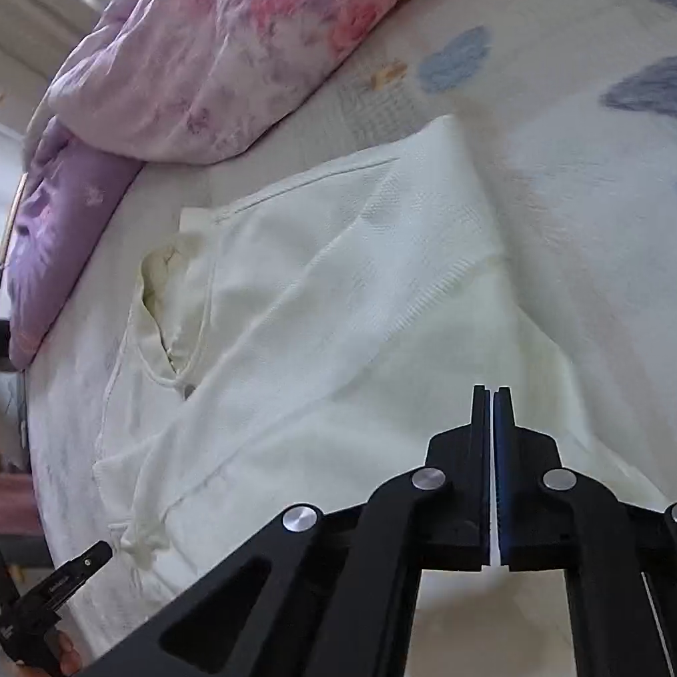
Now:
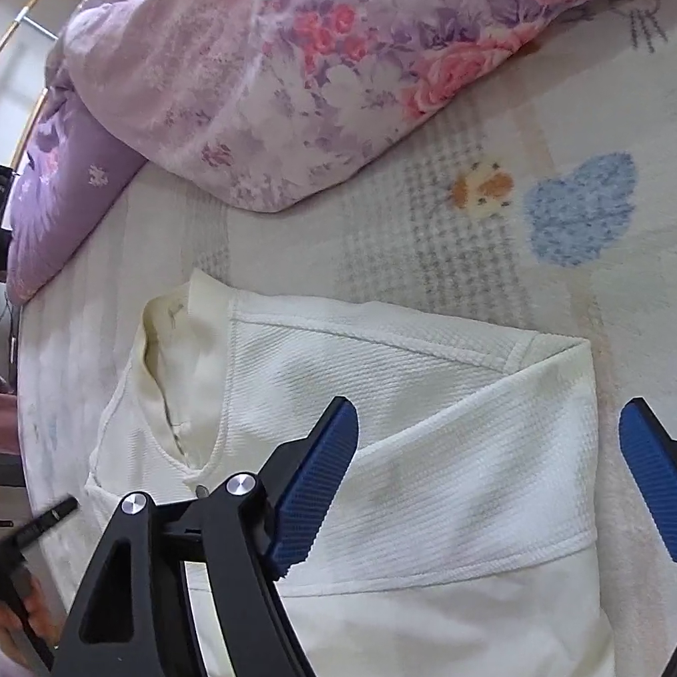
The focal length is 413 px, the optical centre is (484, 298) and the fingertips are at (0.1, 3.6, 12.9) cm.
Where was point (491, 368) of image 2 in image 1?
[405, 155]
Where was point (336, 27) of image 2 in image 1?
out of view
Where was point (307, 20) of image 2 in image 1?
[257, 1]
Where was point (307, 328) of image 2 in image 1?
[272, 195]
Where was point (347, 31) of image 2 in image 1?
out of view
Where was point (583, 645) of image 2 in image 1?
[529, 344]
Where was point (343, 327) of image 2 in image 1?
[298, 182]
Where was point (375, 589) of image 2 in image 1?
[340, 386]
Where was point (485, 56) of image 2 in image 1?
out of view
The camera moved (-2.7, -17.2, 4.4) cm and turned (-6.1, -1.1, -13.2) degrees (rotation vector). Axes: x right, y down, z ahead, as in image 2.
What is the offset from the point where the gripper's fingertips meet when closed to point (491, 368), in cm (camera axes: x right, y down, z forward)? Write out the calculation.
In image 1: (405, 155)
Lens distortion: small
Corrected for the turn = (405, 155) rotated by (6.1, 1.1, 13.2) degrees = (451, 90)
Shift in y = 90 - 368 = -278 px
Pixels from centre = 90 - 298 = -208 px
Depth = (focal length · move down - pixels from centre · move ahead) / shift = (413 · (-17.2) - (-208) · 4.4) / (-278) = (-7103.6 - (-915.2)) / (-278) = -6188.4 / (-278) = 22.3 cm
Right of the camera = (x - centre x) · depth / focal length = (491 - 484) · 22.3 / 413 = 0.4 cm
Down from the camera = (y - centre y) · depth / focal length = (368 - 298) · 22.3 / 413 = 3.8 cm
Offset = (right, down, depth) - fingertips = (0.4, 3.8, 22.3) - (0.1, 3.6, 12.9) = (0.3, 0.2, 9.4) cm
Between the fingers? no
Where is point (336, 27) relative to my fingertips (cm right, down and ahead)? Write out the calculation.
In image 1: out of view, so can't triangulate
Depth by eye ≈ 18.4 cm
Right of the camera ≈ -8.3 cm
Down from the camera ≈ -15.2 cm
Offset = (right, down, depth) - fingertips = (-8.3, -15.2, 18.4) - (0.1, 3.6, 12.9) = (-8.4, -18.8, 5.5) cm
Between the fingers? no
